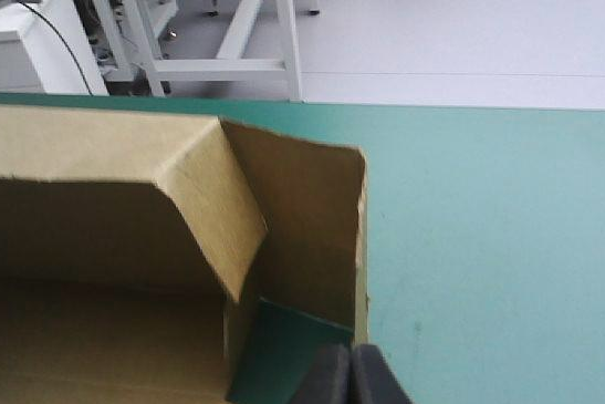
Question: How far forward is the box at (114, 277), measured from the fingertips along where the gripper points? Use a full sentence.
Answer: Counting only the direction the gripper points, the box is ahead of the jaw tips by 32.5 cm.

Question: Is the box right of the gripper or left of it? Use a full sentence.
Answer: The side of the gripper that the box is on is the left.

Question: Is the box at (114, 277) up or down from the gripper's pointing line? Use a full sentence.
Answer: To aim directly at the box at (114, 277), the end effector must shift, in its own frame, down.

